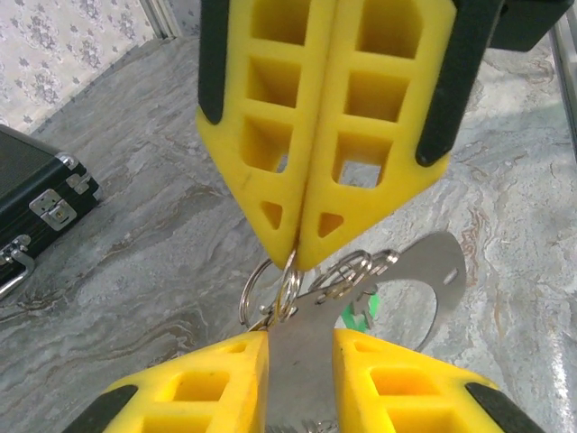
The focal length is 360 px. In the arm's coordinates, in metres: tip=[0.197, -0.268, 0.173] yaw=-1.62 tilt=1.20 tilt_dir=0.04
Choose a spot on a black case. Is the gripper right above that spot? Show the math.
Black case: at (49, 189)
Going straight down, the gripper lands: below the image
Error right in the image ≈ -0.269 m
Error up in the image ≈ 0.213 m
Image right, in the arm's axes = (cos(yaw), sin(yaw)) = (cos(-1.62), sin(-1.62)) = (-0.049, -0.999)
Image up, in the arm's axes = (-sin(yaw), cos(yaw)) = (0.999, -0.049)
Move = error right × image right + error up × image up = -0.269 × (-0.049, -0.999) + 0.213 × (0.999, -0.049) = (0.226, 0.258) m
Goal = tip + move = (0.197, -0.268) + (0.226, 0.258) = (0.423, -0.010) m
Length of the move = √(0.226² + 0.258²) = 0.343 m
Lined up (within 0.02 m)? 0.343 ≥ 0.02, so no
